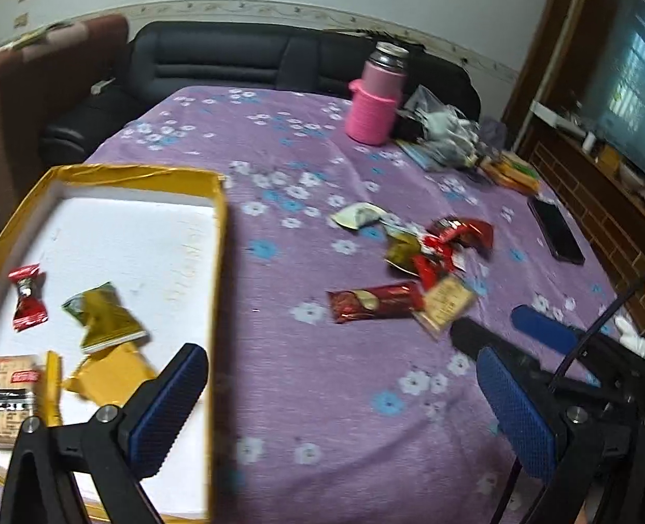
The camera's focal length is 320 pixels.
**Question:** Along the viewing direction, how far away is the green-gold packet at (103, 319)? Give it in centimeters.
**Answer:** 18.5

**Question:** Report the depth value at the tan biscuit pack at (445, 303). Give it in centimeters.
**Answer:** 29.1

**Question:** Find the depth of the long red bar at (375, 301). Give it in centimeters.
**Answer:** 27.2

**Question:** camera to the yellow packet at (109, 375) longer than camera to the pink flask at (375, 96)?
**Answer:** no

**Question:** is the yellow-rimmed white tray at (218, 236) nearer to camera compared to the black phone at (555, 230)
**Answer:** yes

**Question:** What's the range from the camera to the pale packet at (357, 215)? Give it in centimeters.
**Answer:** 34.8

